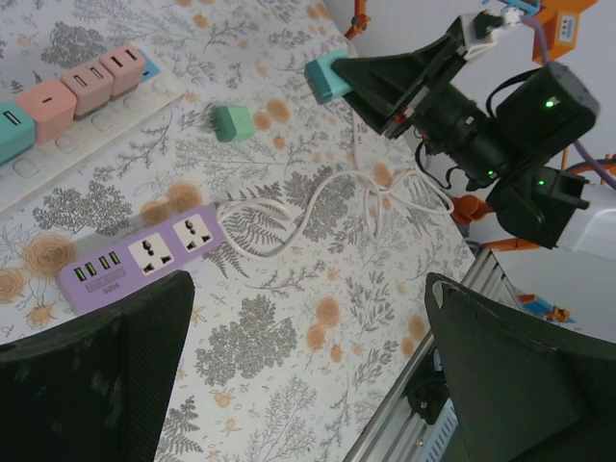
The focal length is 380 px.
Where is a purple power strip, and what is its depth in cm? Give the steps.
Pixel: (106, 276)
Opposite edges: (65, 295), (218, 224)
Span in the image = √((218 - 65)² + (295 - 224)²) = 169 px
Real span ≈ 16.0 cm
Depth = focal length · real span / span in the image = 380 · 16.0 / 169 = 36.0 cm
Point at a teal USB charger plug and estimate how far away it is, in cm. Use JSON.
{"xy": [15, 122], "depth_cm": 29.3}
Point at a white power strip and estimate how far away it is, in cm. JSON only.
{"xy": [39, 166], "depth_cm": 33.5}
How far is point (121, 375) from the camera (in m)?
0.09
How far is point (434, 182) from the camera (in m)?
0.81
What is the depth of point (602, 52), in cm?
55.7
